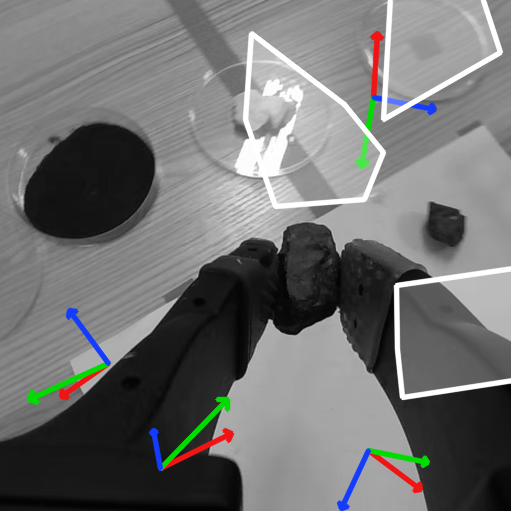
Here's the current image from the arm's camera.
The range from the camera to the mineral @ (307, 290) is 129 millimeters.
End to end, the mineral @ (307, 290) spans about 34 millimeters.
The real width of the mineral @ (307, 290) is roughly 18 millimeters.
